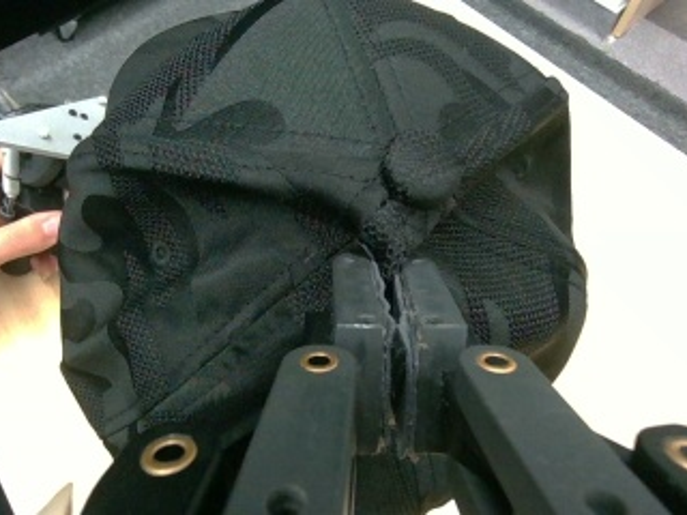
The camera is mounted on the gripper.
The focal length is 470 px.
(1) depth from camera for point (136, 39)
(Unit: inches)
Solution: 53.3 in.
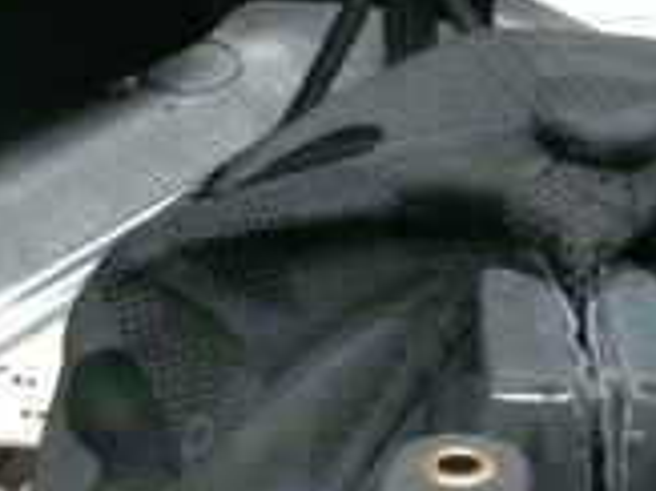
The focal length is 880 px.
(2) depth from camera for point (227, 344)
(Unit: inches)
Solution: 5.3 in.
